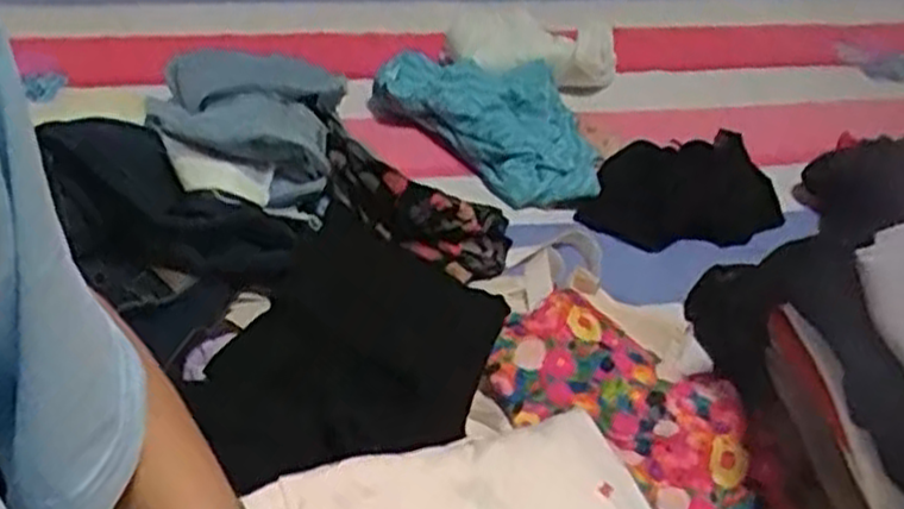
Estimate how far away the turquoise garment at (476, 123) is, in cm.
94.5
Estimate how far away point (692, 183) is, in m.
0.843
